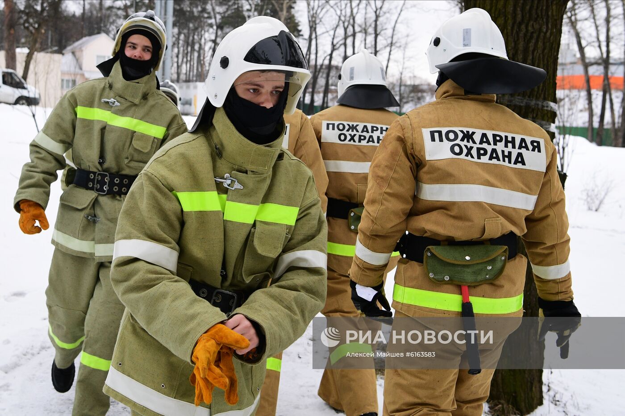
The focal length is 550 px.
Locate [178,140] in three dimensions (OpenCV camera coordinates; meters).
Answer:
(-0.52, -0.26, 2.15)

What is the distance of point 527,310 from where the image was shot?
3902 mm

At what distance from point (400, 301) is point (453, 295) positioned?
0.26 metres

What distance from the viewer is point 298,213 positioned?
7.29 feet

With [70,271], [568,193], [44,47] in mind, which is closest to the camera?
[70,271]

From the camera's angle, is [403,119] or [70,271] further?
[70,271]

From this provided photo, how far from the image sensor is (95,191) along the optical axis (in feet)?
11.5

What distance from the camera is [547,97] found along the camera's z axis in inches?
146

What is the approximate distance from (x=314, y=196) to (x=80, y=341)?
2267 mm

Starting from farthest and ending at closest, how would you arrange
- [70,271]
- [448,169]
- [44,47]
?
[44,47] > [70,271] > [448,169]

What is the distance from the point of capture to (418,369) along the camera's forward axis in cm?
254

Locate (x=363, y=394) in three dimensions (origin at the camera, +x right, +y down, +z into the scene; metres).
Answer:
(0.33, 1.21, 3.60)

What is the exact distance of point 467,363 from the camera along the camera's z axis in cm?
260

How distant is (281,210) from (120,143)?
5.88ft

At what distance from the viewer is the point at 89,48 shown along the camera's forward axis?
1655 inches

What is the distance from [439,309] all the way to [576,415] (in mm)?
2035

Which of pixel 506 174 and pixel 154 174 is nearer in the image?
pixel 154 174

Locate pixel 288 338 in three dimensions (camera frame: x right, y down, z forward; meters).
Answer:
(-0.08, 0.46, 1.96)

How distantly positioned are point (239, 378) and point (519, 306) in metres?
1.45

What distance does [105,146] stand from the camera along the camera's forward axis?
350cm

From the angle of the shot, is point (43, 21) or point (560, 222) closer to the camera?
point (560, 222)

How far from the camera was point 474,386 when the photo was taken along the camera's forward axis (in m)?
2.64

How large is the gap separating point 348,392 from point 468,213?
1.72 metres
